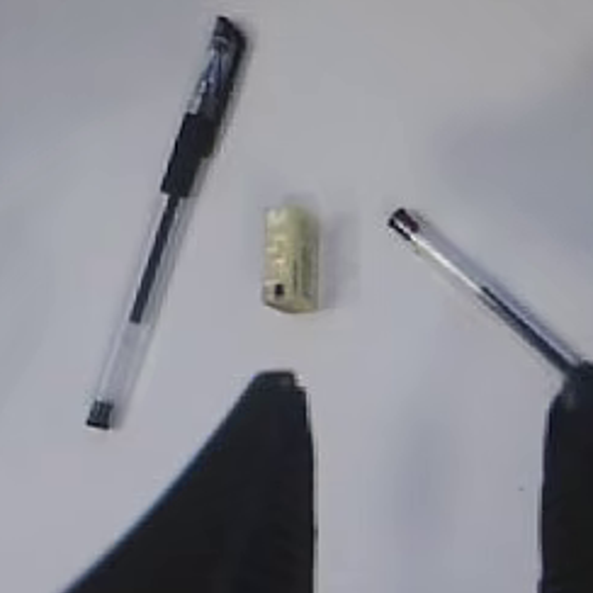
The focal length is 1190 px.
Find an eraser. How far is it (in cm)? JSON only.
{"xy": [292, 258], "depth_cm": 39.0}
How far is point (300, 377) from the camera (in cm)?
39.9
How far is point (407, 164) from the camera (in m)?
0.41
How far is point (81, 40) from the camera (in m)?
0.46
